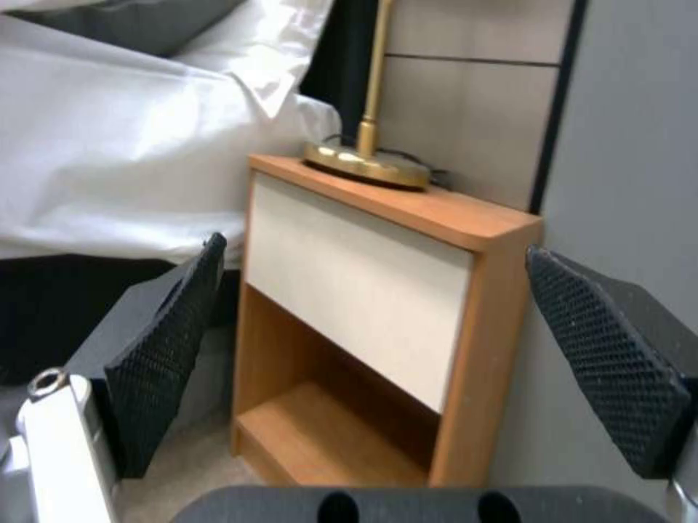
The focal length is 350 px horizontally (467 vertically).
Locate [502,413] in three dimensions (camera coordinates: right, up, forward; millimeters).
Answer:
(279, -210, 645)

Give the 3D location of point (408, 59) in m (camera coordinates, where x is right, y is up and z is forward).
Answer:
(0.122, 0.315, 0.737)

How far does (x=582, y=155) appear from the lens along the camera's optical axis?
1.827ft

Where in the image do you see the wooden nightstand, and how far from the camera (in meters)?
[385,305], 0.441 meters

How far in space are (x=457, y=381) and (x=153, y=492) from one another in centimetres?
43.1

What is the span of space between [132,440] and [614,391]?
113mm

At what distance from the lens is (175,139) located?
1.631 feet

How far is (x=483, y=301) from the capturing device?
386 mm

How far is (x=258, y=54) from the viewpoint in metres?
0.627

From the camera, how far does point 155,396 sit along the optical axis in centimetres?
8.6

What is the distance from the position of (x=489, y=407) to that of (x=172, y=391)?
0.525 m

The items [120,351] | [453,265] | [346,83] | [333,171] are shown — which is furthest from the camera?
[346,83]

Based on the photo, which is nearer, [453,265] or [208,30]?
[453,265]

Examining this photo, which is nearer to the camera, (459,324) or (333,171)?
(459,324)

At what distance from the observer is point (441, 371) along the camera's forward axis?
0.402 meters

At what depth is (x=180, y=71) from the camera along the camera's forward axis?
0.510m

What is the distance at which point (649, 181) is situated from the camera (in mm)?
504

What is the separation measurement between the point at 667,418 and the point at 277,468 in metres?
0.545
